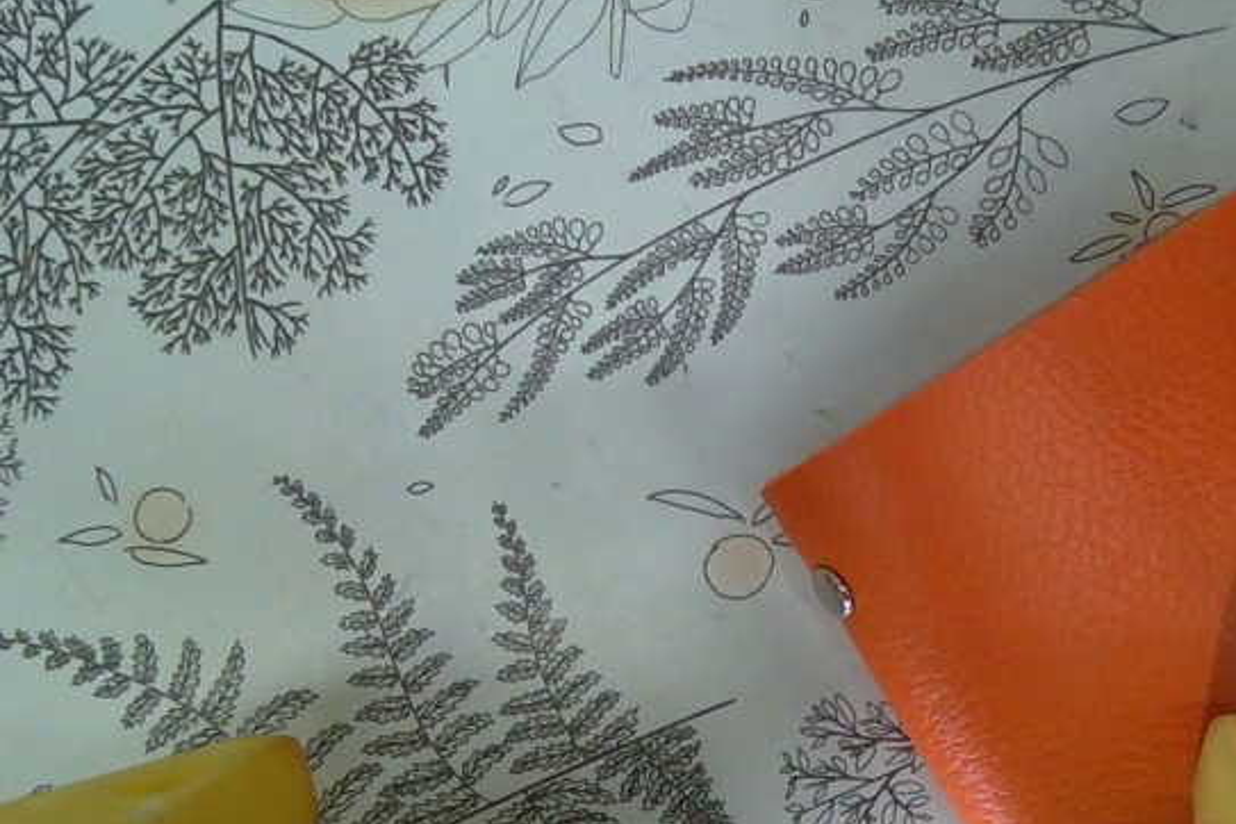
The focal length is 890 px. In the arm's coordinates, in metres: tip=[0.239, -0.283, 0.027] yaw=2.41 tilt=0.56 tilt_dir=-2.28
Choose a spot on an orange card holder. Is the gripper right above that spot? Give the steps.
Orange card holder: at (1166, 513)
Going straight down, the gripper lands at: (754, 743)
Offset right in the picture ≈ 0.043 m
Offset up in the picture ≈ 0.027 m
Picture right, in the arm's axes = (cos(yaw), sin(yaw)) = (cos(2.41), sin(2.41)) = (-0.744, 0.668)
Picture up, in the arm's axes = (-sin(yaw), cos(yaw)) = (-0.668, -0.744)
Move = offset right * picture right + offset up * picture up = 0.043 * (-0.744, 0.668) + 0.027 * (-0.668, -0.744) = (-0.050, 0.009) m
Target = tip + move = (0.239, -0.283) + (-0.050, 0.009) = (0.189, -0.274) m
Length of the move = sqrt((-0.050)^2 + 0.009^2) = 0.051 m
Lined up (within 0.02 m)? 0.051 >= 0.02, so no
